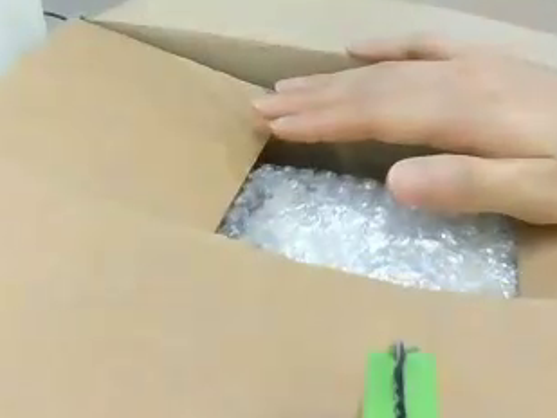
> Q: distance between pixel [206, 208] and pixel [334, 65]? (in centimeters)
~11.4 centimeters
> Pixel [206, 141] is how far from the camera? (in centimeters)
~25.9 centimeters
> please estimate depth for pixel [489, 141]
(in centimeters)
~22.5 centimeters
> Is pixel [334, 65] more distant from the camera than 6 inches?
yep
